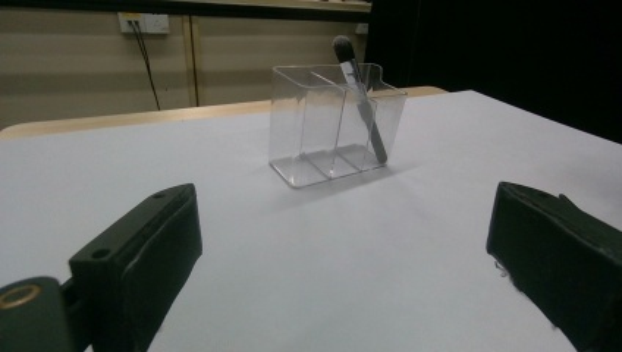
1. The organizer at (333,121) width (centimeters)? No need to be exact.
13 centimeters
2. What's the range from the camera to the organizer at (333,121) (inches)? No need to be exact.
11 inches
